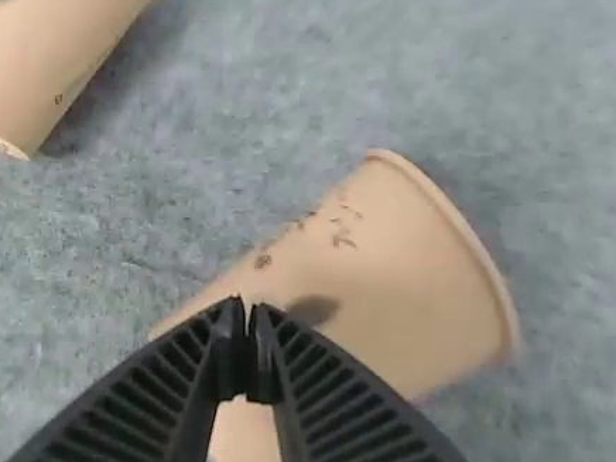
How far is point <475, 211> from me, looking through this camera? Say it as you would aloud.
twenty-six centimetres
please estimate depth for point <185, 4>
Say it as you would aloud.
twenty-six centimetres
Point <320, 37>: how much farther than point <85, 433>? Say it as you would aloud.
seventeen centimetres
closer to camera: point <93, 365> or point <262, 352>?
point <262, 352>
What distance separates point <212, 385> from the camera? Say it as you would aloud.
twelve centimetres
